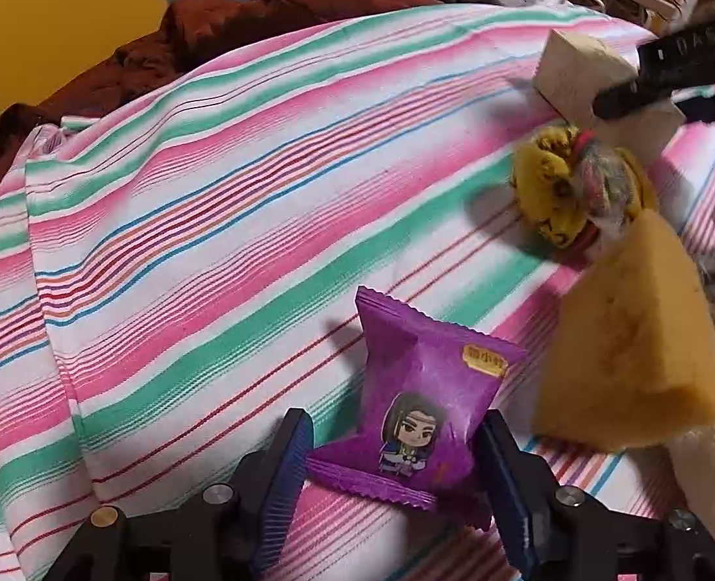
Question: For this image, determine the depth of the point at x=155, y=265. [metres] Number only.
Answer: 0.158

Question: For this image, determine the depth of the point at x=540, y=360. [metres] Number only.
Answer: 0.137

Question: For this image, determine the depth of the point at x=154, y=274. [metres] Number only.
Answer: 0.155

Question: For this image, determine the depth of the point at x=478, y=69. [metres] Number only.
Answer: 0.252

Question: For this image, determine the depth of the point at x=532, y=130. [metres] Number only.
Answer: 0.215

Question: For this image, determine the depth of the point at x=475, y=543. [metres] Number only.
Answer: 0.102

